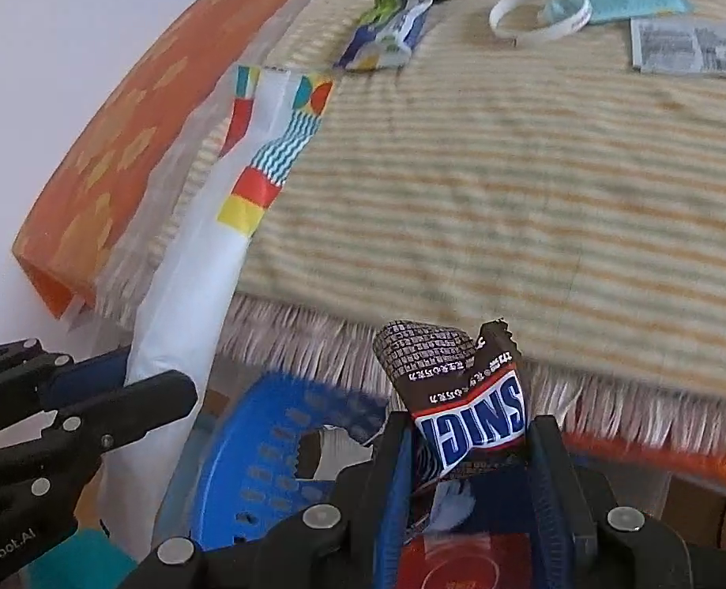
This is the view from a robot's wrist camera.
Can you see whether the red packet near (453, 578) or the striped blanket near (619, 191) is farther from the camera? the red packet
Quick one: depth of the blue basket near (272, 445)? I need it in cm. 34.1 centimeters
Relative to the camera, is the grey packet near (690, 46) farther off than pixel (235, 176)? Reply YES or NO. YES
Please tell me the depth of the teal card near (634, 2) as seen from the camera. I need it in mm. 242 millimeters
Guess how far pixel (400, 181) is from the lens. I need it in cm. 26.0 centimeters
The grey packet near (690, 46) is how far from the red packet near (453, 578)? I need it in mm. 456 millimeters
